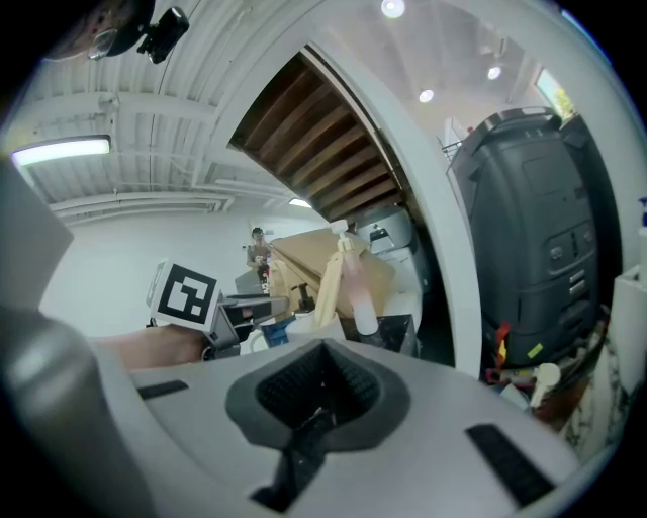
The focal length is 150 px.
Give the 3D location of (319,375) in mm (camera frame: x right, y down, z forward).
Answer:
(-4, 84, 96)

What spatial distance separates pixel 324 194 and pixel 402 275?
179.3 cm

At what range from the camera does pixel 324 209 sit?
2362mm

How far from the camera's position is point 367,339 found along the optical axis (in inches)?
11.03

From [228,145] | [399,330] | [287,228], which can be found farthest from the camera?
[287,228]

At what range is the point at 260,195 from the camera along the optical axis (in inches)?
97.92

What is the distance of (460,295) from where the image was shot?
39.8 cm

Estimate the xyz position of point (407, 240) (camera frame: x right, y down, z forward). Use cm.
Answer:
(68.7, -17.0, 117.1)

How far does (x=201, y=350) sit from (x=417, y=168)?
2.248 feet

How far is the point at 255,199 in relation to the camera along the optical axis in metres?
2.842

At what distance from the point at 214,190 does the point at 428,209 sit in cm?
261.4

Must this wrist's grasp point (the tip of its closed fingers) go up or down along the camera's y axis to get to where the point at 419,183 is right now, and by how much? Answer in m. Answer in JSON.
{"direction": "up", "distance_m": 0.311}

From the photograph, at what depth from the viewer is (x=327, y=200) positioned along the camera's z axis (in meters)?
2.220

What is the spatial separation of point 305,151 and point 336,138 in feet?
1.252

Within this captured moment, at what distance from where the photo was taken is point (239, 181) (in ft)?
6.378

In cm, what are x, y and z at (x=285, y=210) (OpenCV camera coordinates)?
(-93.6, -117.8, 344.5)

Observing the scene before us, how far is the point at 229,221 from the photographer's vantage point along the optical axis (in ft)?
8.078

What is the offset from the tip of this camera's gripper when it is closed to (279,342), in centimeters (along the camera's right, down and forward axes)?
(-7.6, 9.6, 14.7)

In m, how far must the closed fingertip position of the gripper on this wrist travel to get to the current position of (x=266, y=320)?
0.134

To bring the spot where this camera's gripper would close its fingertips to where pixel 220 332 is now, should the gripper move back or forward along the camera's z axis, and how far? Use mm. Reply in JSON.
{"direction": "forward", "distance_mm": 35}

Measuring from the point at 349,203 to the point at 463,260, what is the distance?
6.787 feet

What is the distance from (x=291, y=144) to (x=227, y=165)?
96.4 cm

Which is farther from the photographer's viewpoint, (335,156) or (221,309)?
(335,156)

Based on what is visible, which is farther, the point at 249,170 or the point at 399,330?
the point at 249,170

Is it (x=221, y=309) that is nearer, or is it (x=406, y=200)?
(x=221, y=309)

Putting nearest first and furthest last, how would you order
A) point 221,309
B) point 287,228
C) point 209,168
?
point 221,309 → point 209,168 → point 287,228

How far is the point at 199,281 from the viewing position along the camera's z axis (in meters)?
0.133
